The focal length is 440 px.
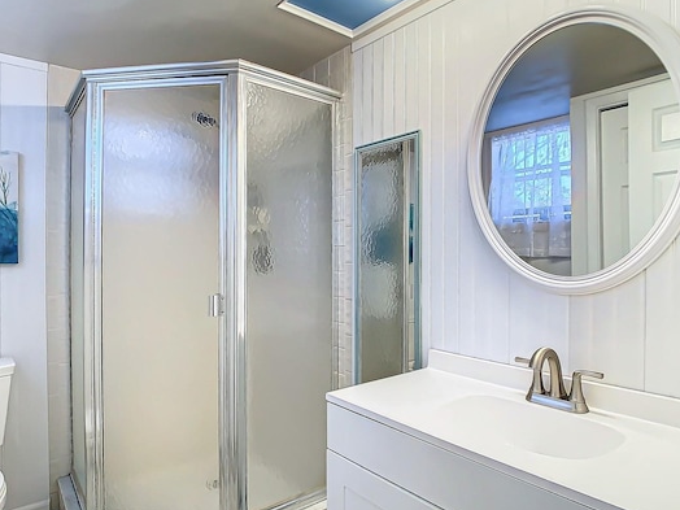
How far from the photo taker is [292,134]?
6.51 ft

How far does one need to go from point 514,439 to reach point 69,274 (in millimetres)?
2174

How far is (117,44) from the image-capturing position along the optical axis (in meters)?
2.02

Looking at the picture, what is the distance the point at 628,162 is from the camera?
3.85ft

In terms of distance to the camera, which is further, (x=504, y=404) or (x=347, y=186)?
(x=347, y=186)

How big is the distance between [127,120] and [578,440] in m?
1.96

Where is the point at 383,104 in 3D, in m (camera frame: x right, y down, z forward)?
(0.18, -0.64, 1.90)

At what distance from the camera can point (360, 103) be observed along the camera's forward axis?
6.67ft

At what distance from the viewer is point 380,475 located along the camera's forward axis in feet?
3.78

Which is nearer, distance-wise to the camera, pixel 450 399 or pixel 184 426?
pixel 450 399

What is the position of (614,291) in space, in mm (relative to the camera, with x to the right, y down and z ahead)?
(722, 97, 1188)

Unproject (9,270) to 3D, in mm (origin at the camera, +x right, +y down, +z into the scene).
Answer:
(-1588, 76, 2092)

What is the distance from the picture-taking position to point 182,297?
1865mm

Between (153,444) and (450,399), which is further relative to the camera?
(153,444)

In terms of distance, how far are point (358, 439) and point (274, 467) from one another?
33.5 inches

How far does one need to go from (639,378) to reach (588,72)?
834 millimetres

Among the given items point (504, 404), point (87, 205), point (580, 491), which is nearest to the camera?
point (580, 491)

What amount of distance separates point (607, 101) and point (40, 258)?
2444 millimetres

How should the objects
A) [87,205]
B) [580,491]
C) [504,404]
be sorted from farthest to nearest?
[87,205] → [504,404] → [580,491]

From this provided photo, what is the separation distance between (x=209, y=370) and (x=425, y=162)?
121 cm

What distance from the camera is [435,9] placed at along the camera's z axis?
167 centimetres

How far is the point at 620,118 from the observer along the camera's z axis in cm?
120

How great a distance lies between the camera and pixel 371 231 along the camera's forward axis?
1927 mm
